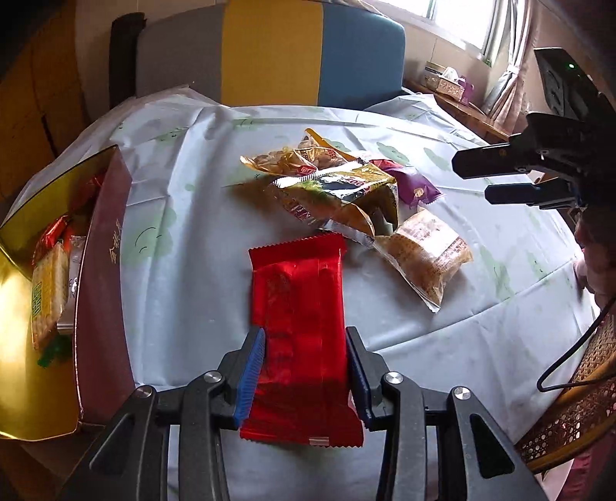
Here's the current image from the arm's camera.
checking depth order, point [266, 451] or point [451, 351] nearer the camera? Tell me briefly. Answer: point [266, 451]
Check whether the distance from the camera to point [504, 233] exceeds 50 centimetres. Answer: No.
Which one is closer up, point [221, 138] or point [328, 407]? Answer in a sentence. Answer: I'd say point [328, 407].
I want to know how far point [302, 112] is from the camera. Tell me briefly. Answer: Around 34 centimetres.
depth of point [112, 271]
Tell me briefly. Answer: Roughly 13 centimetres from the viewpoint.
